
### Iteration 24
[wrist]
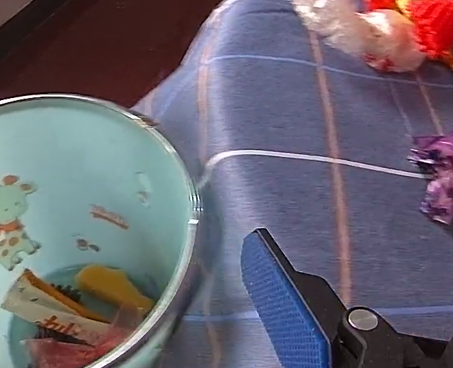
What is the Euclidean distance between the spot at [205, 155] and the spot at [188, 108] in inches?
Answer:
Estimated: 2.2 inches.

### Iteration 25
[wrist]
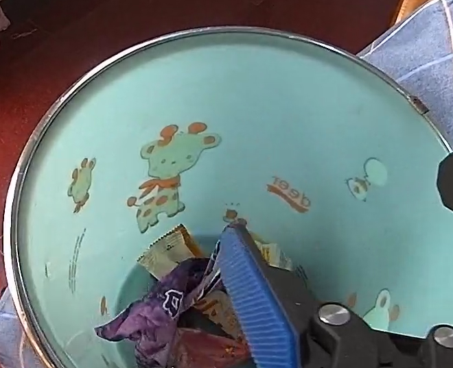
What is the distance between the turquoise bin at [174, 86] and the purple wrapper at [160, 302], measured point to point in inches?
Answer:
Best guess: 6.0 inches.
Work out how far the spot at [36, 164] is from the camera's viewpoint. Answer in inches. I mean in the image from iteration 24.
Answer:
Its depth is about 12.8 inches.
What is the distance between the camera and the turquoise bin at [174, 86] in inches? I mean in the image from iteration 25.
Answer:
The camera is 9.5 inches from the turquoise bin at [174, 86].
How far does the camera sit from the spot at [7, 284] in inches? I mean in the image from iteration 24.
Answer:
I'd estimate 15.0 inches.
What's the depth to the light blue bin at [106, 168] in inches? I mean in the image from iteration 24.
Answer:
Around 12.9 inches.
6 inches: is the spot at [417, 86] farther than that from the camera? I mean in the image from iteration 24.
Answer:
yep
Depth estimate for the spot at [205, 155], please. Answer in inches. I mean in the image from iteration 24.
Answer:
Approximately 10.4 inches.
